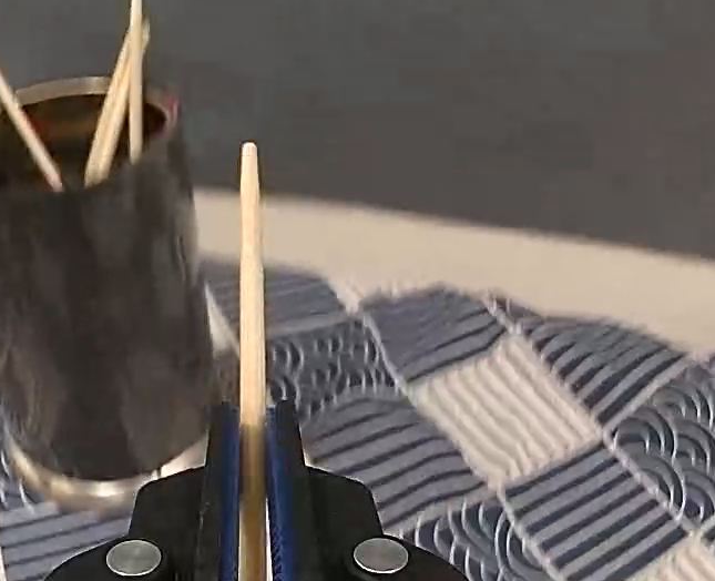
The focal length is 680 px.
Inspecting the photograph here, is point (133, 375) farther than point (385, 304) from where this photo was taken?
No

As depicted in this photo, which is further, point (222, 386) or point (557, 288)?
point (557, 288)

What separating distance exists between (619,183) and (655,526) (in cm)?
22.3

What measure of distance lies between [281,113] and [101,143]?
0.20 metres

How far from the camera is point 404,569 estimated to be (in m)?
0.08

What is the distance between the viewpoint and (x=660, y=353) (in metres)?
0.35

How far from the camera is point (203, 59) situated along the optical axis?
16.98 inches

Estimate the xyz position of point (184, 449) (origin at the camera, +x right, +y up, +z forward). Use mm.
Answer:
(-78, -74, 302)

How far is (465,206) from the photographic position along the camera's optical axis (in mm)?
462

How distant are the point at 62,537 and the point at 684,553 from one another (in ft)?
0.94

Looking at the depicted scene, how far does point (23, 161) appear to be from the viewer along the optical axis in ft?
0.88

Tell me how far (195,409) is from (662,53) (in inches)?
12.93

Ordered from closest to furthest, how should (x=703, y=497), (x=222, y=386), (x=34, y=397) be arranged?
1. (x=34, y=397)
2. (x=703, y=497)
3. (x=222, y=386)

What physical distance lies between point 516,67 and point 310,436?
0.806ft

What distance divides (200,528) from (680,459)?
0.30 meters

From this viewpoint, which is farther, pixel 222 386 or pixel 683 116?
pixel 683 116

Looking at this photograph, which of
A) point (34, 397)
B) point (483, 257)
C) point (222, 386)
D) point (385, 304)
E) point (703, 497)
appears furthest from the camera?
point (483, 257)

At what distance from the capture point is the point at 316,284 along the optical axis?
16.88 inches

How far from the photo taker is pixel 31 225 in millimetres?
203

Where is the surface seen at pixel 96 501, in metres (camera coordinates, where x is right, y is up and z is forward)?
(-0.116, -0.098, 0.286)

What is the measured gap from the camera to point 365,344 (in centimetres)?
38.3

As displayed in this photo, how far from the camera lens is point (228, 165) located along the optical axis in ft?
1.58

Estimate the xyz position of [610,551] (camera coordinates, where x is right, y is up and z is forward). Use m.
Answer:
(0.119, -0.118, 0.283)
